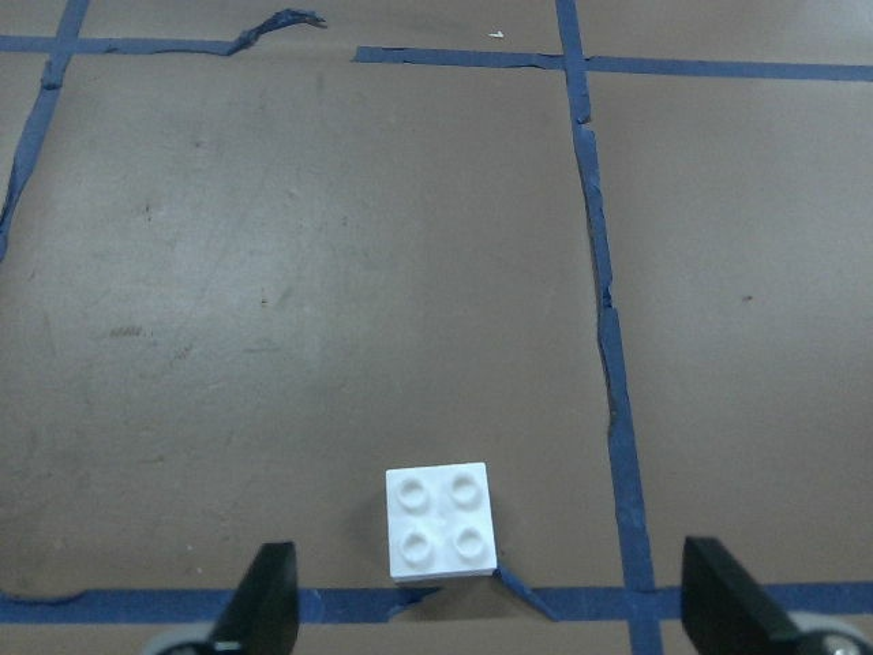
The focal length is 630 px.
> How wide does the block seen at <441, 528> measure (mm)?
31 millimetres
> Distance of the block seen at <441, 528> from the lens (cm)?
19.0 centimetres
